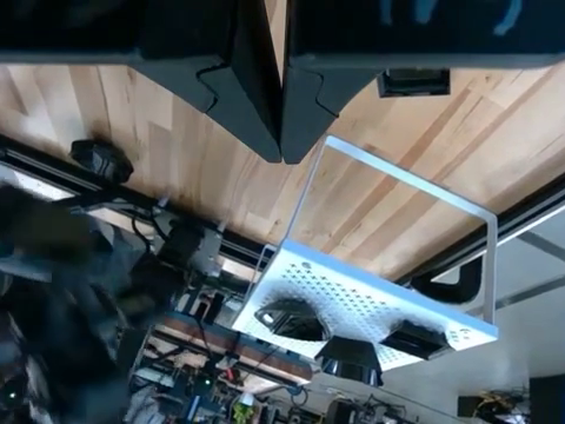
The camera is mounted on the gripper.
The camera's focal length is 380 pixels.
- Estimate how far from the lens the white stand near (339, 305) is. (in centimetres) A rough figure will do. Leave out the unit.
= 41
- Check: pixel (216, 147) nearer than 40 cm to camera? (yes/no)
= no
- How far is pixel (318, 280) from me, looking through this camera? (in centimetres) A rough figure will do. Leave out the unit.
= 37
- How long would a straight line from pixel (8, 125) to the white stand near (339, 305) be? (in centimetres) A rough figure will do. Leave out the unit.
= 59
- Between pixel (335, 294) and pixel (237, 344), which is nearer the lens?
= pixel (335, 294)
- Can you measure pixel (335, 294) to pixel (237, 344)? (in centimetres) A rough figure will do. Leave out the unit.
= 132
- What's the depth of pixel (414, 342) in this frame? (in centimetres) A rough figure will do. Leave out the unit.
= 40
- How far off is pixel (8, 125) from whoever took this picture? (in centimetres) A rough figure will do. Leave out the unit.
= 63
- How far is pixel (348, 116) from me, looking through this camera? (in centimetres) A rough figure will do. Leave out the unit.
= 39
